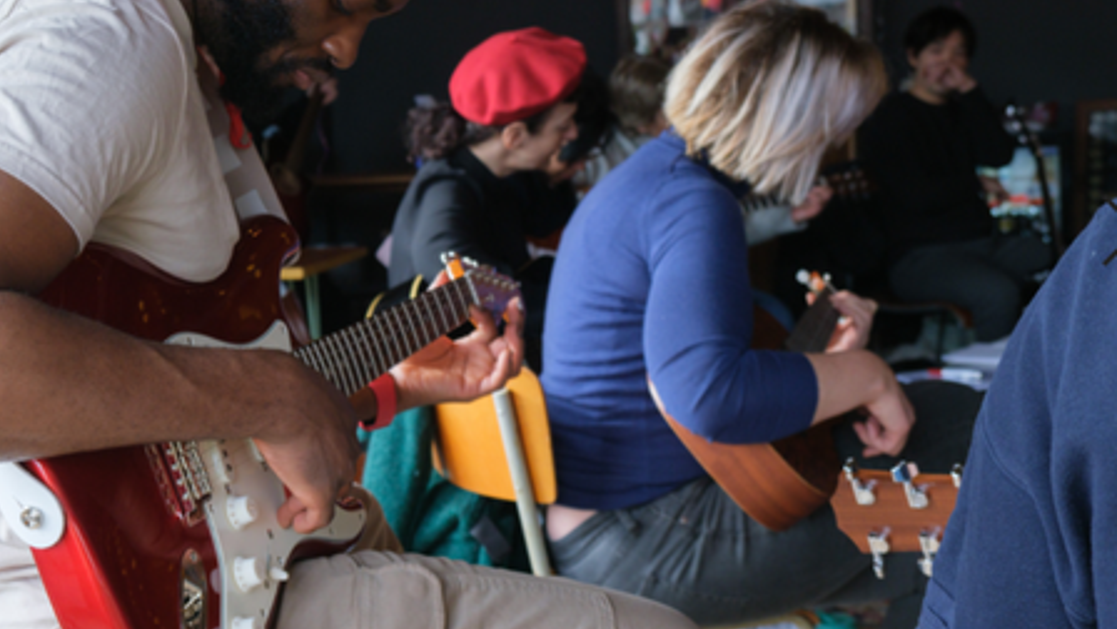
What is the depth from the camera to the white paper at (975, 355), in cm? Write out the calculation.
Opposite edges: (942, 360), (1004, 350)
Real size parallel to the image plane ≈ 14.0 cm
Size in the image = √((1004 − 942)² + (360 − 350)²) = 63 px
Focal length ≈ 1120 px
Distance from the camera = focal length × real size / size in the image = 1120 × 14.0 / 63 = 248.9 cm
